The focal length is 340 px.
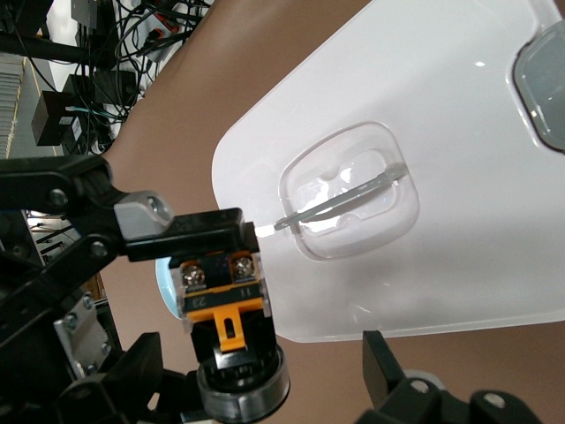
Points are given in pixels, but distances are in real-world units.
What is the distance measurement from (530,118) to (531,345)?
25.5 cm

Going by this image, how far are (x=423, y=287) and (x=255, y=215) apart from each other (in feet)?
0.580

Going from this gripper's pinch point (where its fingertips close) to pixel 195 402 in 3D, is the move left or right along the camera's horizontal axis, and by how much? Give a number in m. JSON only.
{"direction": "left", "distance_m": 0.029}

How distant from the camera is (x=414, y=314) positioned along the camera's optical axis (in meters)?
0.254

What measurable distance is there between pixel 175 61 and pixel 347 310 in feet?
2.024

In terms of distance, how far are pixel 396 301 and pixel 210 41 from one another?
0.545 m

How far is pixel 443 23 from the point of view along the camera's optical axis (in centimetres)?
20.5

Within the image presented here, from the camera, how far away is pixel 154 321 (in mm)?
952

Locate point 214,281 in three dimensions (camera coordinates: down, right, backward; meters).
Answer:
(0.023, -0.023, -0.113)

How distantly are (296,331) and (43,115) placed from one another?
3.689 ft

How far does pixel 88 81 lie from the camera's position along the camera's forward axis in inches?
38.38

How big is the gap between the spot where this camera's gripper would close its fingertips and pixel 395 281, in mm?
136

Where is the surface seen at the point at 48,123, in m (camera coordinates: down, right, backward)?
(-0.282, -0.739, -1.058)

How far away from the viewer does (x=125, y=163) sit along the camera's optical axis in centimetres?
92.6

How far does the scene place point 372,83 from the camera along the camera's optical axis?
244mm

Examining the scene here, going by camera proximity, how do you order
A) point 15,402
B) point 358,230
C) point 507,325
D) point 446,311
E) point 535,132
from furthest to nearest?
point 358,230
point 446,311
point 507,325
point 535,132
point 15,402

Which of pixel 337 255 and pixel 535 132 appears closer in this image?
pixel 535 132

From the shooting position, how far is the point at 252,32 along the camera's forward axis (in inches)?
20.65

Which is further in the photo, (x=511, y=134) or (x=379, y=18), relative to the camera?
(x=379, y=18)

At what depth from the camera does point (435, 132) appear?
220 mm

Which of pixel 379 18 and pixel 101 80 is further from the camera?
pixel 101 80

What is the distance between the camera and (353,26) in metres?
0.246

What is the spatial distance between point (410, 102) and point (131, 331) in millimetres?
1132

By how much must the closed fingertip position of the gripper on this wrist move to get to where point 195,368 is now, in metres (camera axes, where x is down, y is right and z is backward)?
(0.314, -0.203, -0.654)

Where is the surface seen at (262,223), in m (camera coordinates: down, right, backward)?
(0.010, -0.022, -0.349)

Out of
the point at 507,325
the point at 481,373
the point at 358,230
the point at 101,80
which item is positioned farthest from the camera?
the point at 101,80

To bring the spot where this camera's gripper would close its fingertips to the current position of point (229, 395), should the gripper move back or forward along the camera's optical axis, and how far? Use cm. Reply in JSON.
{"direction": "back", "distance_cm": 4.3}
